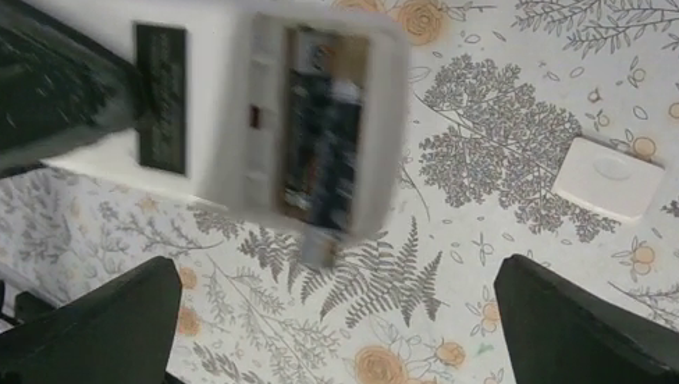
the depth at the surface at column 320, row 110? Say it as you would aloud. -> fourteen centimetres
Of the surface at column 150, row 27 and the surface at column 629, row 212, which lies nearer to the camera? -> the surface at column 150, row 27
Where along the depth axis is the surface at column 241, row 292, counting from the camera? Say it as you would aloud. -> forty-seven centimetres
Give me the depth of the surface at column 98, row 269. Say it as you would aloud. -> fifty-four centimetres
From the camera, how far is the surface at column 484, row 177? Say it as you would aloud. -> thirty-six centimetres
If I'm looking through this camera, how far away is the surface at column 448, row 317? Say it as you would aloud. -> thirty-nine centimetres
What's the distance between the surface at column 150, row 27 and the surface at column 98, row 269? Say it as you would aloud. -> forty-four centimetres
